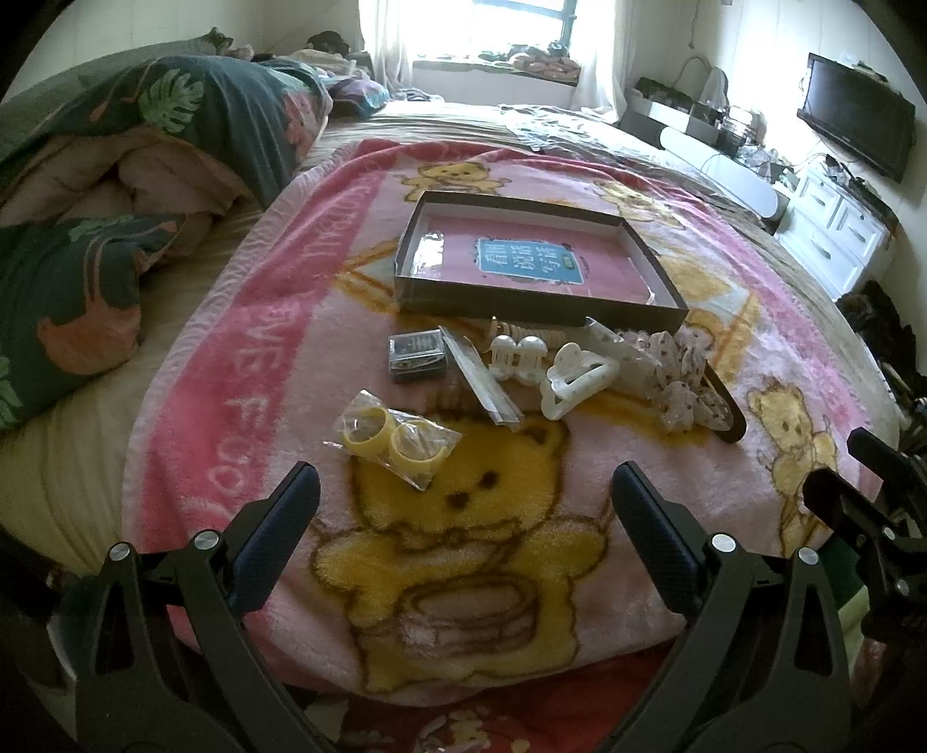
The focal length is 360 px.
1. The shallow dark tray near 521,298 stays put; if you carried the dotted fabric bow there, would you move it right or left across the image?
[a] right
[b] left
b
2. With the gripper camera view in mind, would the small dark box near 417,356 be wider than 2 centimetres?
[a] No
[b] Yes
b
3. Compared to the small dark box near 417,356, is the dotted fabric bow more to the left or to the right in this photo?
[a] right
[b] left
a
